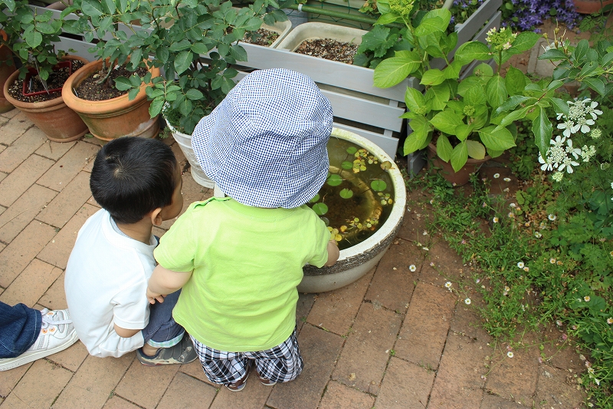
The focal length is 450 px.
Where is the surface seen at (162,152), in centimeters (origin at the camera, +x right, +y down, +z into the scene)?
(-55, -20, 173)

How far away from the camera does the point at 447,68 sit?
2439 millimetres

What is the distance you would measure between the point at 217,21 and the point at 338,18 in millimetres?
1441

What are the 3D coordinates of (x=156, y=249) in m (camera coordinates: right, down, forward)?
(-0.49, 0.14, 1.47)

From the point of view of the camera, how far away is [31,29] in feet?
9.12

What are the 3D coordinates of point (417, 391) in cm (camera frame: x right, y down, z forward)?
(55, 92, 223)

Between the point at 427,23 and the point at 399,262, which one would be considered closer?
the point at 427,23

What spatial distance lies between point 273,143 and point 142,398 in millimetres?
1697

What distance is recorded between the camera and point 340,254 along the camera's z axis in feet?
7.07

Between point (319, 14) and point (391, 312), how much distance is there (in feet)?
8.04

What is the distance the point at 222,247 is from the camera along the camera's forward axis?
1432mm

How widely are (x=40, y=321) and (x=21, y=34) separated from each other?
200 centimetres

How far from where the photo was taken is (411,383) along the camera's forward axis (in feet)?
7.42

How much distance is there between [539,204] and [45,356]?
2.99 m

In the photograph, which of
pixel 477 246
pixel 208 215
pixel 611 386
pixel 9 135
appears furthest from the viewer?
pixel 9 135

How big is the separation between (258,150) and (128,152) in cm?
69

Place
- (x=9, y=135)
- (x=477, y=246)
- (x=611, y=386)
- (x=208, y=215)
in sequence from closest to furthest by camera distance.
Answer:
(x=208, y=215)
(x=611, y=386)
(x=477, y=246)
(x=9, y=135)

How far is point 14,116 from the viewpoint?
372 centimetres

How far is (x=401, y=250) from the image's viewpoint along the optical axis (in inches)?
109

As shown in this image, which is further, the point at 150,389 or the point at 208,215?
the point at 150,389

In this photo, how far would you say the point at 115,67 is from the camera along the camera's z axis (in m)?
3.12

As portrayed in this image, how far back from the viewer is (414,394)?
7.31 feet

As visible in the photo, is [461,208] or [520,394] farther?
[461,208]
